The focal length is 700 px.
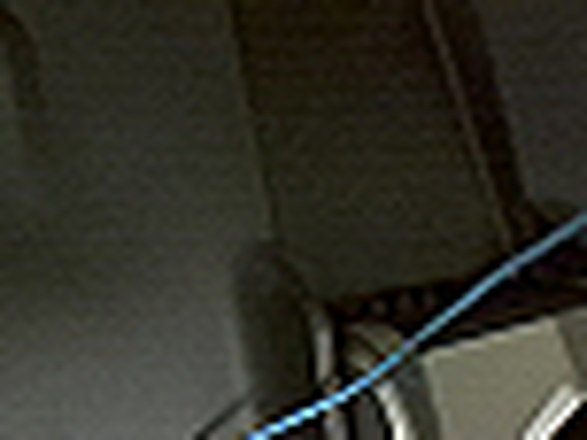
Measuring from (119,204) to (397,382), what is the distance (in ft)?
0.60

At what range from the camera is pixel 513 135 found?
50.7 cm

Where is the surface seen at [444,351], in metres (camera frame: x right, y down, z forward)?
(0.072, 0.064, 0.341)

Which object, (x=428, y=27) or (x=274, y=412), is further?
(x=428, y=27)

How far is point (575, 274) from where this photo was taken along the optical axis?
475 millimetres

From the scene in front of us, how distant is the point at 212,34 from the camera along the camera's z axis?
0.44 meters

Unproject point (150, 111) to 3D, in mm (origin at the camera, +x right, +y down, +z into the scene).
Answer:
(-86, -64, 416)

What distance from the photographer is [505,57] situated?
0.52m

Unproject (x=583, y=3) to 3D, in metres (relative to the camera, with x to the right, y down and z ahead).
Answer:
(0.219, -0.164, 0.559)

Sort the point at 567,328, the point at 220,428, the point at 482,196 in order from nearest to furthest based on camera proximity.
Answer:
the point at 567,328, the point at 220,428, the point at 482,196

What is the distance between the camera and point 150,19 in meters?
0.43

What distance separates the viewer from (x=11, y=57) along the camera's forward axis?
39.5 cm

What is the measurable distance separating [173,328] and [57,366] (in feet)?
0.22

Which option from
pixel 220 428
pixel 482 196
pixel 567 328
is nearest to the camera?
pixel 567 328

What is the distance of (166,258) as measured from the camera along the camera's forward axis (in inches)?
15.75

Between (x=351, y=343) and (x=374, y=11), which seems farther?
(x=374, y=11)

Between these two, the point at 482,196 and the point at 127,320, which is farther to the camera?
the point at 482,196

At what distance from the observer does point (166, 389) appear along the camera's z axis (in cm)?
38.3

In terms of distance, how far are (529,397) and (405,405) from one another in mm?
61

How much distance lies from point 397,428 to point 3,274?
0.23 metres

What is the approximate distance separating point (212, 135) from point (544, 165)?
0.24m

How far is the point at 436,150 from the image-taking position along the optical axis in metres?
0.52
